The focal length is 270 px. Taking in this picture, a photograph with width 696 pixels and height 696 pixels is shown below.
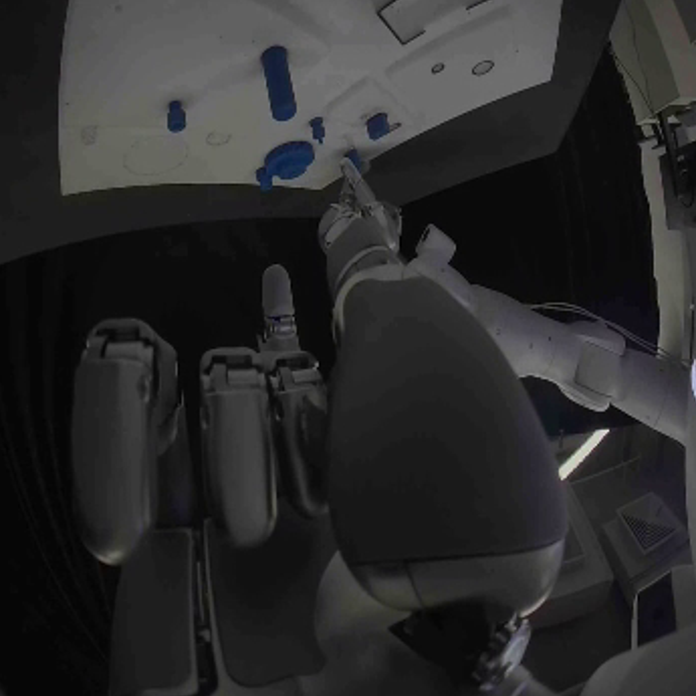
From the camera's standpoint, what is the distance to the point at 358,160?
34.5 centimetres

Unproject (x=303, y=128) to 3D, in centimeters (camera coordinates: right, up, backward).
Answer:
(-4.6, 18.4, -24.4)

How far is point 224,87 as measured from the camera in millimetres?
141

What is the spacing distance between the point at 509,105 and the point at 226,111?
1.193ft

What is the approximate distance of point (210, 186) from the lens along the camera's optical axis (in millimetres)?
299

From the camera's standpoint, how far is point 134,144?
6.16 inches

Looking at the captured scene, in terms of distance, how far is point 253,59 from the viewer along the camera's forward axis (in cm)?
12.5

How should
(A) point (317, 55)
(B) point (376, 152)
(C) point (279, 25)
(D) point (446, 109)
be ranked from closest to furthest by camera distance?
(C) point (279, 25) → (A) point (317, 55) → (D) point (446, 109) → (B) point (376, 152)

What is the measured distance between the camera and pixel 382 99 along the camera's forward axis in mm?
225

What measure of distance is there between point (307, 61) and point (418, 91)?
137 millimetres

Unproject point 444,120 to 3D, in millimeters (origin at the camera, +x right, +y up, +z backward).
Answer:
(131, 242, -297)

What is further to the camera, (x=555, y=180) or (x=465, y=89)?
(x=555, y=180)

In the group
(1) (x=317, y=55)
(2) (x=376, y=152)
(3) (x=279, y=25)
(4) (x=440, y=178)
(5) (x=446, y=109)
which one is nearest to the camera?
(3) (x=279, y=25)

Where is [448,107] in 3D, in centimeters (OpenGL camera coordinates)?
(12.4, 23.0, -26.3)

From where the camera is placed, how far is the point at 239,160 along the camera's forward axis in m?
0.262

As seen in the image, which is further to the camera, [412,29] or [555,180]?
[555,180]

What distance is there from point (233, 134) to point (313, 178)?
20.1 cm

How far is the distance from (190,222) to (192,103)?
292mm

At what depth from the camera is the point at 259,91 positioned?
16.0 cm

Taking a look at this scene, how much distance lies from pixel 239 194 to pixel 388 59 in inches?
10.81

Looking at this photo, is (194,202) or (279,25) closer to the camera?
(279,25)

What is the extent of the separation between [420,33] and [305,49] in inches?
3.05

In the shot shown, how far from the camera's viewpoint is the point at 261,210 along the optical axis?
0.470m
